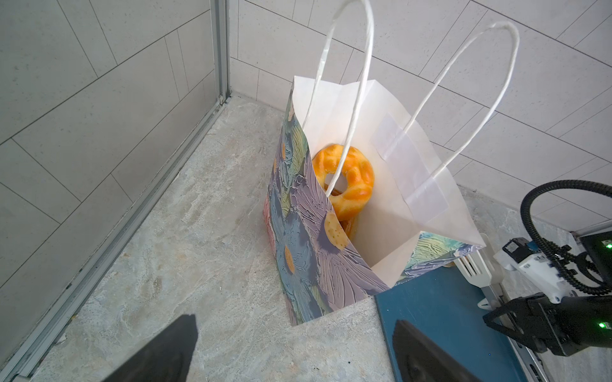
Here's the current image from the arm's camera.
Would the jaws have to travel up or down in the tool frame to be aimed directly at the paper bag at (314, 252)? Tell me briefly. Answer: Go down.
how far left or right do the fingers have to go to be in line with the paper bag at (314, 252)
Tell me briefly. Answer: I'd say 18 mm to the right.
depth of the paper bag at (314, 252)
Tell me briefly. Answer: The paper bag at (314, 252) sits about 189 mm away.
